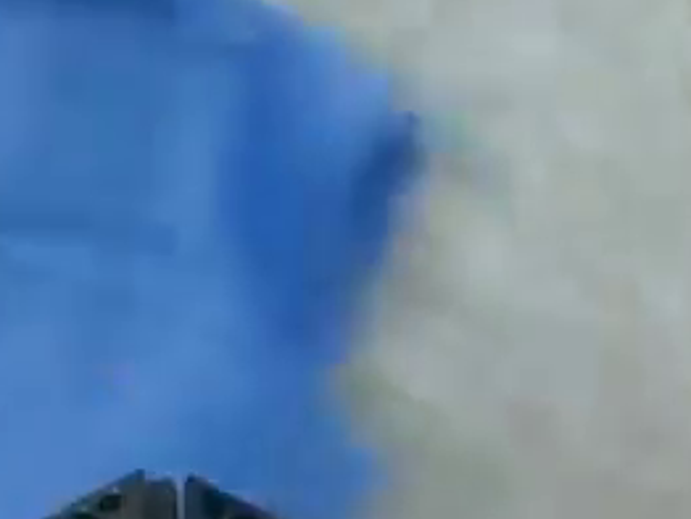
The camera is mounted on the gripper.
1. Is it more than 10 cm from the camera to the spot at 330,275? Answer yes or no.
Yes.
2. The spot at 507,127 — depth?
~19.0 cm.
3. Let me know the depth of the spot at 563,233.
~19.5 cm.
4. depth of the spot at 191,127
~17.6 cm.
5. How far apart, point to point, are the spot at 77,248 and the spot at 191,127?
~2.4 cm.
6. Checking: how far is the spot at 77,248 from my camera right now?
~17.2 cm.
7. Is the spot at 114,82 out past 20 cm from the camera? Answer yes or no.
No.
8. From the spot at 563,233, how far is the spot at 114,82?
~7.5 cm.
